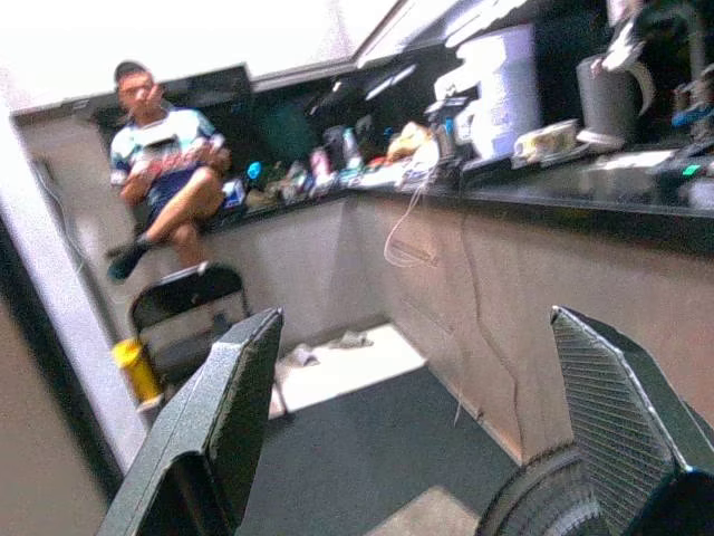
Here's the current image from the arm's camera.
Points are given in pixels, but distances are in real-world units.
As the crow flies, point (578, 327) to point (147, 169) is 191.7 cm.
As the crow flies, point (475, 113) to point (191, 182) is 100.5 cm.
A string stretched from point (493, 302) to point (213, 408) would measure 109.0 cm.
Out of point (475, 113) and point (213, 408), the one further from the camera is point (475, 113).
